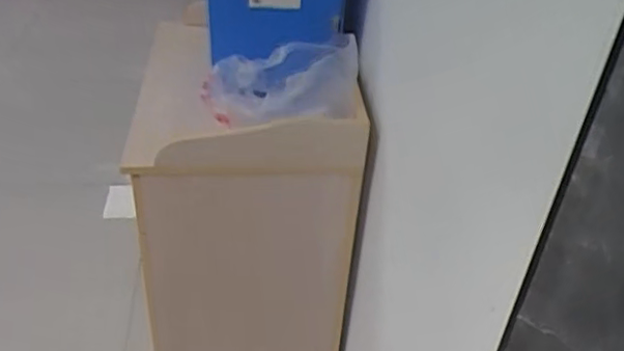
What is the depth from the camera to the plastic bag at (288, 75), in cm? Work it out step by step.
Edge pixels: (201, 88), (357, 74)
Physical size across the line of sight ≈ 24.2 cm
Apparent size = √((357 − 201)² + (88 − 74)²) = 157 px
Focal length ≈ 630 px
Distance from the camera = focal length × physical size ÷ apparent size = 630 × 24.2 ÷ 157 = 97.1 cm
